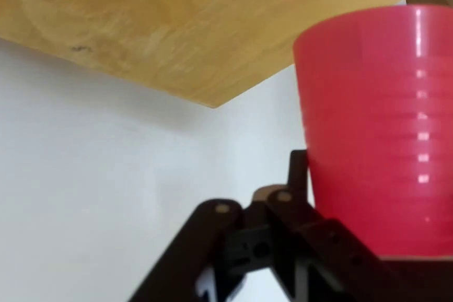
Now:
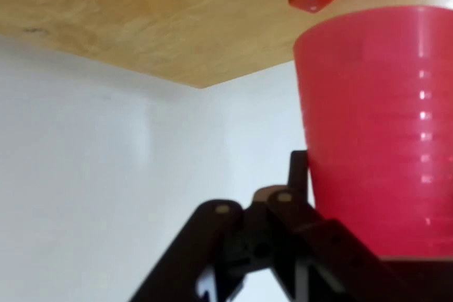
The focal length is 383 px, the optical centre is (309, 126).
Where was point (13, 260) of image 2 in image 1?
[52, 268]
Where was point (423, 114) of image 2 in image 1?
moved
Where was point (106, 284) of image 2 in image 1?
hidden
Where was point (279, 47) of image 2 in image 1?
[276, 50]
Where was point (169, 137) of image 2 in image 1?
[189, 165]
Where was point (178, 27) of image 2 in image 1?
[192, 35]
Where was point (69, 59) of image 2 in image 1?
[103, 95]
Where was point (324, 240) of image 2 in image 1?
on the gripper
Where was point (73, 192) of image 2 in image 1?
[105, 209]
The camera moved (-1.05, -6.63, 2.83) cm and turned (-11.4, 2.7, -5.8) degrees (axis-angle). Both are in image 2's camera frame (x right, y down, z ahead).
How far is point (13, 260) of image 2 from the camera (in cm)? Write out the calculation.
Same point in image 1: (52, 268)
Lens distortion: small
Corrected for the turn = (52, 268) rotated by (11.4, -2.7, 5.8) degrees = (28, 163)
Parallax in y = 163 - 260 = -97 px
Pixels from centre = 163 - 126 = 37 px
Depth = (focal length * move down - pixels from centre * move ahead) / parallax = (383 * (-6.63) - 37 * 2.83) / (-97) = (-2539.29 - 104.71) / (-97) = -2644 / (-97) = 27.3 cm
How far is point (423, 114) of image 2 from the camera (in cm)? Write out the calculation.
Same point in image 1: it moved, so can't triangulate
Depth by eye ≈ 12.1 cm
